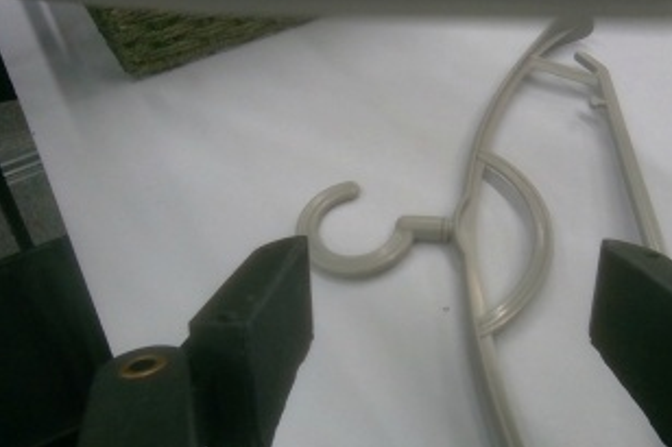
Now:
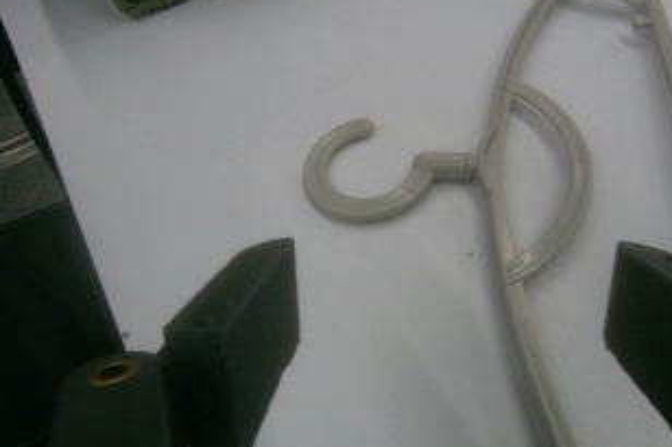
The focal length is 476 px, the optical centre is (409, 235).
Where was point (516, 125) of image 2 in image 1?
[487, 191]
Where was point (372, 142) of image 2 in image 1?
[358, 204]
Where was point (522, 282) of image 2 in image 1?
[492, 336]
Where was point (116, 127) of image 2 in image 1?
[119, 182]
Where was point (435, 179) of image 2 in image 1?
[415, 240]
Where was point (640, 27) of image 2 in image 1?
[595, 106]
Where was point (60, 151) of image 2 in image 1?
[64, 204]
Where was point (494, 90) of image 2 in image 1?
[468, 159]
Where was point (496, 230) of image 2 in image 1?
[469, 287]
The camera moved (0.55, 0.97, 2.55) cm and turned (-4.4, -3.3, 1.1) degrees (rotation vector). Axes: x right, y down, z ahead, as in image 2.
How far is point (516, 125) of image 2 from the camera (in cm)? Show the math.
Same point in image 1: (487, 191)
Lens distortion: small
Without the rotation = (487, 191) rotated by (4.4, 3.3, -1.1) degrees = (515, 151)
Parallax in y = 151 − 125 = 26 px
Pixels from centre = 151 − 235 = -84 px
Depth = (focal length × move down − pixels from centre × move ahead) ÷ parallax = (476 × 0.97 − (-84) × 2.55) ÷ 26 = (461.72 − (-214.2)) ÷ 26 = 675.92 ÷ 26 = 26.0 cm
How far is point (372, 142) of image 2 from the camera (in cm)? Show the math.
Same point in image 1: (358, 204)
Lens distortion: small
Without the rotation = (358, 204) rotated by (4.4, 3.3, -1.1) degrees = (384, 168)
Parallax in y = 168 − 142 = 26 px
Pixels from centre = 168 − 235 = -67 px
Depth = (focal length × move down − pixels from centre × move ahead) ÷ parallax = (476 × 0.97 − (-67) × 2.55) ÷ 26 = (461.72 − (-170.85)) ÷ 26 = 632.57 ÷ 26 = 24.3 cm
